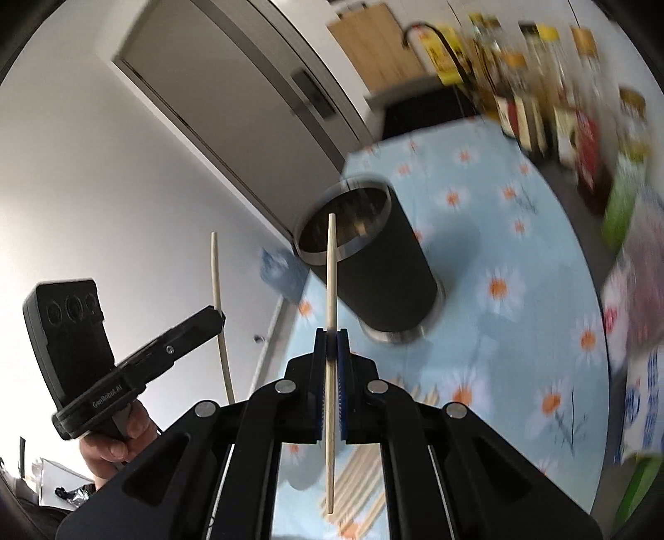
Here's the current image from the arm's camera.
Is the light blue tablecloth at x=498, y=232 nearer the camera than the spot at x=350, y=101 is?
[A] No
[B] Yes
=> [B] Yes
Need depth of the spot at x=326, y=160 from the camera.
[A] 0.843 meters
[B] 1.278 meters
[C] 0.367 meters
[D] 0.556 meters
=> [B] 1.278 meters
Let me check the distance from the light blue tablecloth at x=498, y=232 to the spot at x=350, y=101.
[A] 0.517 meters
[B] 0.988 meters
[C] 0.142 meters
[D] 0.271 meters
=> [B] 0.988 meters
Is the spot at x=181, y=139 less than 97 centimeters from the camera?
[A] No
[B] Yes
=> [A] No
